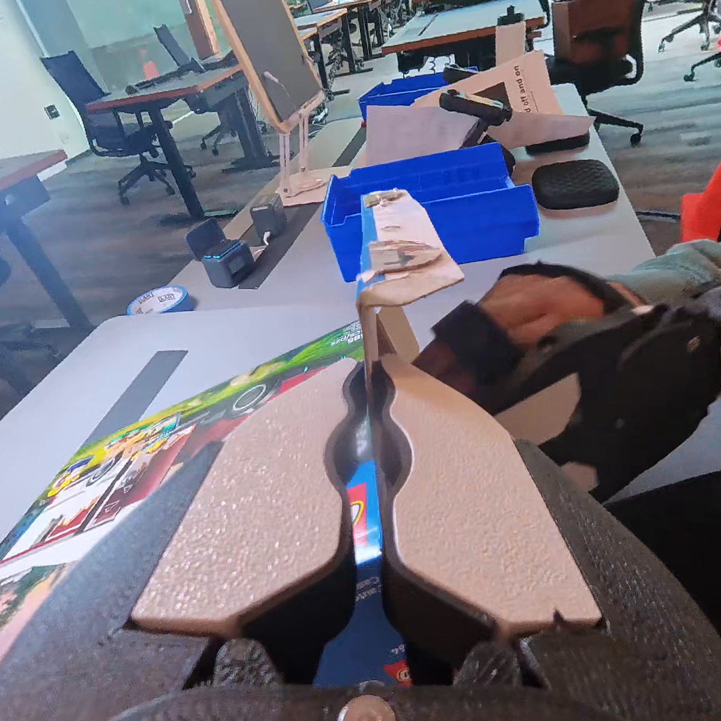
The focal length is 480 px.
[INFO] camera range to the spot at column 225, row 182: 3.974 m
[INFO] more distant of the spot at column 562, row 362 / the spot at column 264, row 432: The spot at column 562, row 362
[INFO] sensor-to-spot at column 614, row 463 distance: 0.213 m
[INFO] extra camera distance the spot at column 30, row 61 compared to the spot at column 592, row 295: 5.071 m
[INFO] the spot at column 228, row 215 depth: 3.358 m
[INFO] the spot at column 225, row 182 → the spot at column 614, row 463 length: 4.193 m
